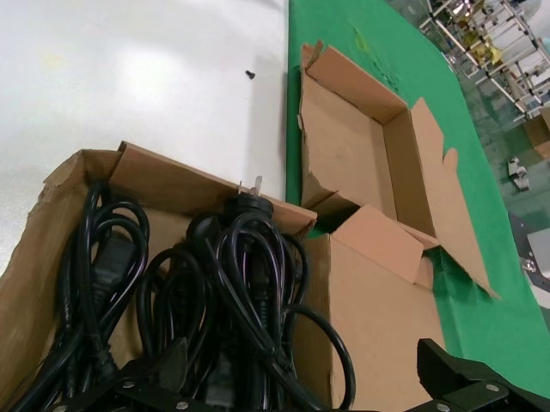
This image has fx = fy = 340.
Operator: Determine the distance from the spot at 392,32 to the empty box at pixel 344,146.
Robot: My estimate is 0.498 m.
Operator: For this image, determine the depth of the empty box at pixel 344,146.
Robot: Roughly 0.476 m.
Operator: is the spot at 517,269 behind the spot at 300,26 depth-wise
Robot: yes
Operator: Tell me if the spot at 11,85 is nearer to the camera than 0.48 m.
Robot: yes
